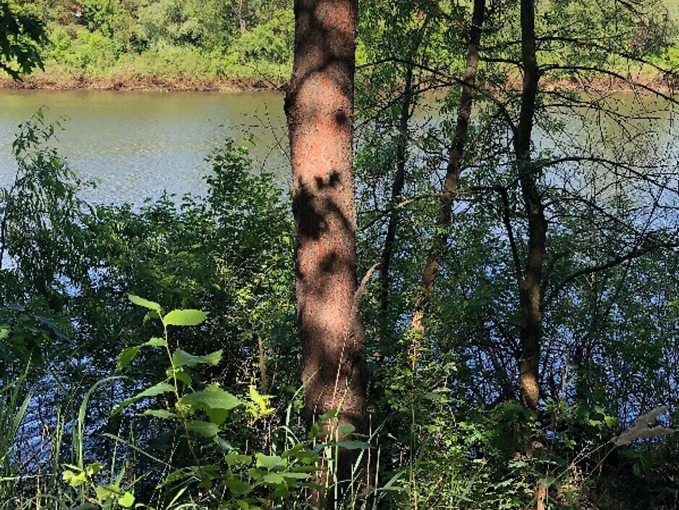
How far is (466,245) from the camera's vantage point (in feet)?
22.8

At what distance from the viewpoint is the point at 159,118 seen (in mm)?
21965

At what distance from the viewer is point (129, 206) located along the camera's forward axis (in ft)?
29.7

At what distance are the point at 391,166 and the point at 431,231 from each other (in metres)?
0.88

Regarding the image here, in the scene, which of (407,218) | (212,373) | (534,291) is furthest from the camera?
(212,373)

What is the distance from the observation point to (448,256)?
6.70 metres

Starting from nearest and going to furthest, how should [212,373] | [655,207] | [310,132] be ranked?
[310,132] < [655,207] < [212,373]

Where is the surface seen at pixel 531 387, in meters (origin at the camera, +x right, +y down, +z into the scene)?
(1.36, 0.93, 5.50)

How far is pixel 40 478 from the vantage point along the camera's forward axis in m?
2.26

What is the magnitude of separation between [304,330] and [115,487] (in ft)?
6.30

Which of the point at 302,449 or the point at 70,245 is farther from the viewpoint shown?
the point at 70,245

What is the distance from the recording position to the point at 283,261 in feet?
24.3

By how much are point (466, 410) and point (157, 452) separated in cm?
247

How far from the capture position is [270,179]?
27.4ft

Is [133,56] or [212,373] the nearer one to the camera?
[212,373]

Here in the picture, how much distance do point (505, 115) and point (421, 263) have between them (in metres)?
1.91

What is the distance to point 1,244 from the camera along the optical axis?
29.7ft

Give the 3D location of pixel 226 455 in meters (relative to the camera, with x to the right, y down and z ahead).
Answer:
(-0.23, 0.41, 1.68)

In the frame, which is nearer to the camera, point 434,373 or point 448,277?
point 434,373

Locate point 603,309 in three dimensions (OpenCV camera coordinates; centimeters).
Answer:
(243, 49, 709)

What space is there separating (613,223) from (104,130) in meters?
16.3

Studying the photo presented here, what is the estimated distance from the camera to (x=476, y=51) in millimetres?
6341

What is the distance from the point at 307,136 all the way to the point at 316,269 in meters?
0.60
